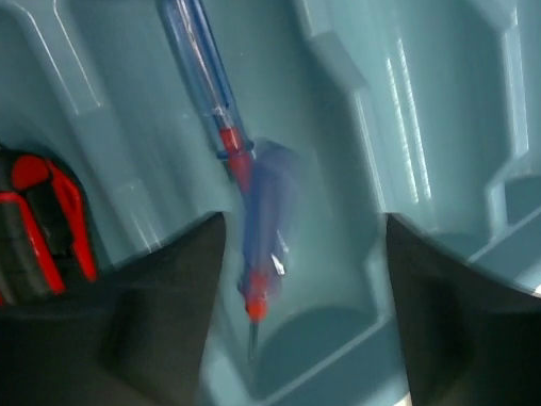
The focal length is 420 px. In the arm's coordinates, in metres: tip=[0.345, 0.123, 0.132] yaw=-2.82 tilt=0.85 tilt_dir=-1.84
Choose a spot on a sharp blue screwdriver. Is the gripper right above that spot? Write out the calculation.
Sharp blue screwdriver: pixel (201, 52)
Where the gripper would land: (204, 166)
Gap right in the image ≈ 0.001 m
Gap up in the image ≈ 0.066 m
Image right, in the arm's axes = (cos(yaw), sin(yaw)) = (cos(-2.82), sin(-2.82)) = (-0.949, -0.316)
Image up, in the arm's axes = (-sin(yaw), cos(yaw)) = (0.316, -0.949)
Move = gap right × image right + gap up × image up = 0.001 × (-0.949, -0.316) + 0.066 × (0.316, -0.949) = (0.020, -0.063) m
Target = tip + move = (0.345, 0.123) + (0.020, -0.063) = (0.365, 0.060) m
Distance to move = √(0.020² + (-0.063)²) = 0.066 m
Lined up (within 0.02 m)? 0.066 ≥ 0.02, so no
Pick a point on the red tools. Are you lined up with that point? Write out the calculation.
Red tools: pixel (31, 222)
Where the gripper would land: (204, 166)
Gap right in the image ≈ -0.087 m
Gap up in the image ≈ -0.008 m
Image right, in the arm's axes = (cos(yaw), sin(yaw)) = (cos(-2.82), sin(-2.82)) = (-0.949, -0.316)
Image up, in the arm's axes = (-sin(yaw), cos(yaw)) = (0.316, -0.949)
Move = gap right × image right + gap up × image up = -0.087 × (-0.949, -0.316) + (-0.008) × (0.316, -0.949) = (0.080, 0.035) m
Target = tip + move = (0.345, 0.123) + (0.080, 0.035) = (0.425, 0.158) m
Distance to move = √(0.080² + 0.035²) = 0.087 m
Lined up (within 0.02 m)? 0.087 ≥ 0.02, so no
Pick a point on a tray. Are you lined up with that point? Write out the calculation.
Tray: pixel (531, 192)
Where the gripper would land: (204, 166)
Gap right in the image ≈ 0.291 m
Gap up in the image ≈ -0.051 m
Image right, in the arm's axes = (cos(yaw), sin(yaw)) = (cos(-2.82), sin(-2.82)) = (-0.949, -0.316)
Image up, in the arm's axes = (-sin(yaw), cos(yaw)) = (0.316, -0.949)
Move = gap right × image right + gap up × image up = 0.291 × (-0.949, -0.316) + (-0.051) × (0.316, -0.949) = (-0.292, -0.044) m
Target = tip + move = (0.345, 0.123) + (-0.292, -0.044) = (0.053, 0.079) m
Distance to move = √((-0.292)² + (-0.044)²) = 0.295 m
Lined up (within 0.02 m)? 0.295 ≥ 0.02, so no
